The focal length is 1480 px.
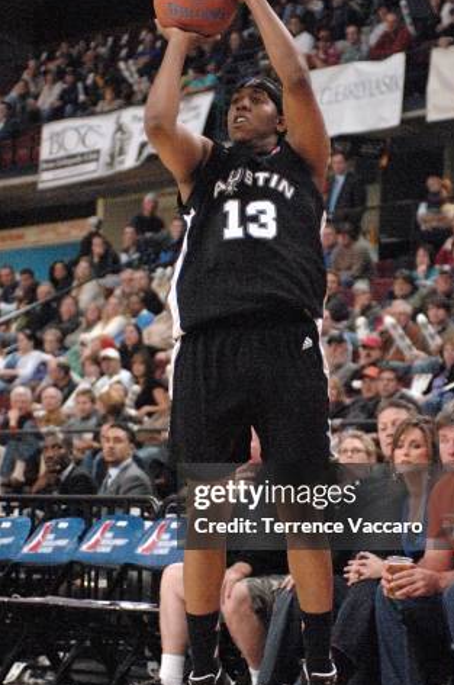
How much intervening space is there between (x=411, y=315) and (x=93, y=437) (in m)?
2.88

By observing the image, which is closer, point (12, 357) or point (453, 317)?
point (453, 317)

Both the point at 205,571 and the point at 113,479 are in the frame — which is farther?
the point at 113,479

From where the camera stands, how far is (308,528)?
4628 mm

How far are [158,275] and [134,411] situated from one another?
168 inches

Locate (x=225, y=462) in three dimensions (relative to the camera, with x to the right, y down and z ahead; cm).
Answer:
(0, 38, 468)

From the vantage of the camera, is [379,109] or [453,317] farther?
[379,109]

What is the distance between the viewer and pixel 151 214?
18.8 metres

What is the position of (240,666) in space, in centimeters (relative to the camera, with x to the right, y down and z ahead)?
(7, 170, 771)

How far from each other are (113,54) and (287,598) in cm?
1835

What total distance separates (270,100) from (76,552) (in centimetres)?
442

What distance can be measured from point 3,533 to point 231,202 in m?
5.07

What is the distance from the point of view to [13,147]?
2333 cm

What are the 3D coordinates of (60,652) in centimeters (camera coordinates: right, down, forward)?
(-107, 200, 951)

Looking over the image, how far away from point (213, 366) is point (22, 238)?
21798 mm

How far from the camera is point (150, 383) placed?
13210 millimetres

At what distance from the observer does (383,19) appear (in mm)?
17629

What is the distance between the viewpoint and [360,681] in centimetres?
682

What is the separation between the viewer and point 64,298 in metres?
18.4

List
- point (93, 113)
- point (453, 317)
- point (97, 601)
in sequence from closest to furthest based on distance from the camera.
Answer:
1. point (97, 601)
2. point (453, 317)
3. point (93, 113)

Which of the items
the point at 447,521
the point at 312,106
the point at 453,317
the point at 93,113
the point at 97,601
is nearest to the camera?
the point at 312,106

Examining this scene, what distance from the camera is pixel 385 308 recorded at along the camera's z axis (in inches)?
520

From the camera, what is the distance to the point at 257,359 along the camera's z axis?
4.58 metres
